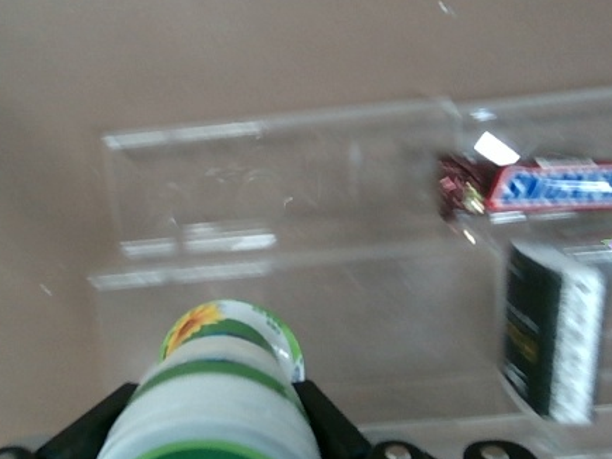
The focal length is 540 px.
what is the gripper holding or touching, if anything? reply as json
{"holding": "white and green cylindrical container with a yellow flower on it"}
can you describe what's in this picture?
a blurry view of a gripper with a white and green container with a yellow flower on it, near a clear plastic organizer that has a red and blue wrapped snack and a dark box with a white side in it.
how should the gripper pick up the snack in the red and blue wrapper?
gently, without squashing it
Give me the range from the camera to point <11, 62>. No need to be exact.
36 cm
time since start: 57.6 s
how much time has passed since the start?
57.6 seconds have passed since the start.
